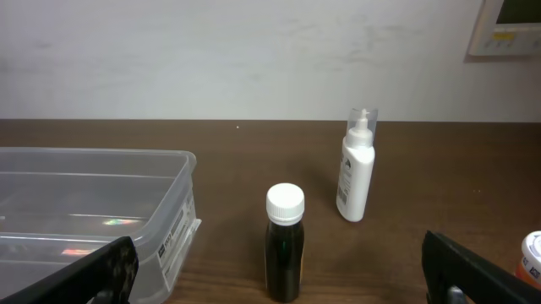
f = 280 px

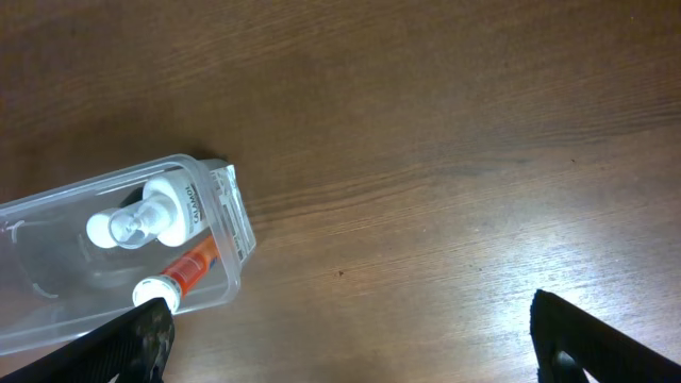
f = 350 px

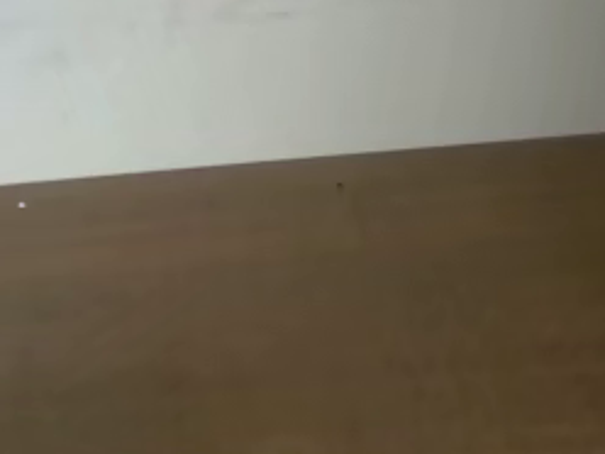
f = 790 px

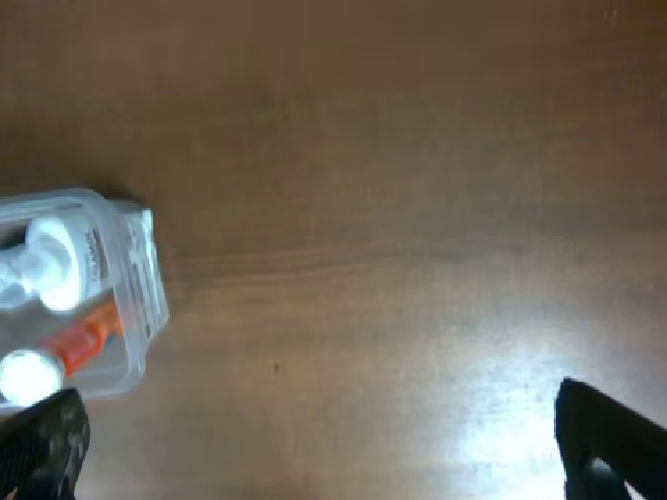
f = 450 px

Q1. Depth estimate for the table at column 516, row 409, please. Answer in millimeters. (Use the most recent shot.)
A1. 405 millimetres

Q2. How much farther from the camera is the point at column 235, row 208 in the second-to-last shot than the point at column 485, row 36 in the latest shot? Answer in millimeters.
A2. 201 millimetres

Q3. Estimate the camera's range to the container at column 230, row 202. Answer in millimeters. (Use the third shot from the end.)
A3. 336 millimetres

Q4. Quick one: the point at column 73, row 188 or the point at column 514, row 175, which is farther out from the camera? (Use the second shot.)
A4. the point at column 514, row 175

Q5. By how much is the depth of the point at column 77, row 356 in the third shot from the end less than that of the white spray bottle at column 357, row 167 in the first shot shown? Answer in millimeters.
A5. 236 millimetres

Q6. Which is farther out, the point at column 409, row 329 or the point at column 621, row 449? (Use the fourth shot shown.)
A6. the point at column 409, row 329

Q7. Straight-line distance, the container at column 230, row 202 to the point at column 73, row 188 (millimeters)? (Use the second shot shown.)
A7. 128 millimetres

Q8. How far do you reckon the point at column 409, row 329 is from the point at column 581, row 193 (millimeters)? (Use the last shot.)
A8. 178 millimetres

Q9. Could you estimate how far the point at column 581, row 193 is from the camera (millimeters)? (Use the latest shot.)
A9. 377 millimetres

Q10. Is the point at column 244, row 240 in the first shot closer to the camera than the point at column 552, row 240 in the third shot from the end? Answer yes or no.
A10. yes

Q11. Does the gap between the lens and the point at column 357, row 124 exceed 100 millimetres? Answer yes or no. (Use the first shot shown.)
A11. yes

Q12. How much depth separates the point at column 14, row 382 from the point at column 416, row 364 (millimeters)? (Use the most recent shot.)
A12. 155 millimetres

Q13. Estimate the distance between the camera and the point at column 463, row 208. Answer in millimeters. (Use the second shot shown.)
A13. 369 millimetres

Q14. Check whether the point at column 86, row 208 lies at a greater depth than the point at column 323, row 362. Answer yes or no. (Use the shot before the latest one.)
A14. yes

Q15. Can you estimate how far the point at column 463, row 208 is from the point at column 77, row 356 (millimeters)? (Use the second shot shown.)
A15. 356 millimetres

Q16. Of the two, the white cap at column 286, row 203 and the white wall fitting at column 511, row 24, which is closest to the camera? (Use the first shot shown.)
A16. the white cap

